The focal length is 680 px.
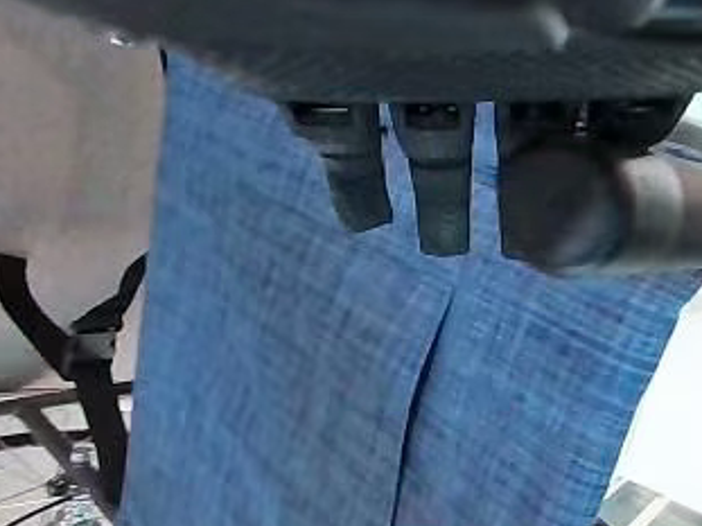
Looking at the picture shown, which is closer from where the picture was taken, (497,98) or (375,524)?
(497,98)

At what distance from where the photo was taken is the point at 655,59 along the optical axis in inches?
2.82

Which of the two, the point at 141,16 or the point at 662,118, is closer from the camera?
the point at 141,16

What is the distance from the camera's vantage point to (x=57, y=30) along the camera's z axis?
2.589 feet

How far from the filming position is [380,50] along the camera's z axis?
0.234 ft

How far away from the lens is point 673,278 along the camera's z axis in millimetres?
249

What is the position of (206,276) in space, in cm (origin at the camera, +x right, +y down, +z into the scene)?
(-10.0, 1.1, 53.2)

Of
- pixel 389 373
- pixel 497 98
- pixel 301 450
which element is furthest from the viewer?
pixel 301 450

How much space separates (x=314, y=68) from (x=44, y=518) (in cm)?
72.7

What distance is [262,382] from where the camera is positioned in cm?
48.1

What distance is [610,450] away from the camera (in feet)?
0.886

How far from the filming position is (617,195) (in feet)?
0.414

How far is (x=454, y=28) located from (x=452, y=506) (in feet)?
1.042

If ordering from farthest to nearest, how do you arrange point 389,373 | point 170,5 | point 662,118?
point 389,373, point 662,118, point 170,5

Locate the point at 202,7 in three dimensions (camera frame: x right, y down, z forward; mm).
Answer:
(-12, -21, 63)

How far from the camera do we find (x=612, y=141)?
0.427 ft

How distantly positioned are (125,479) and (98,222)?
0.352 m

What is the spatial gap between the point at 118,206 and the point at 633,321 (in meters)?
0.745

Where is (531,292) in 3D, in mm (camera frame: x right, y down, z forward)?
(82, 12, 303)

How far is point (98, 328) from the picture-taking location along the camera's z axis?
738 mm

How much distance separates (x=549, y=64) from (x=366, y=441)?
34.4 cm

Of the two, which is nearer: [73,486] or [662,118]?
[662,118]

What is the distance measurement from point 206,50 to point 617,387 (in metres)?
0.241
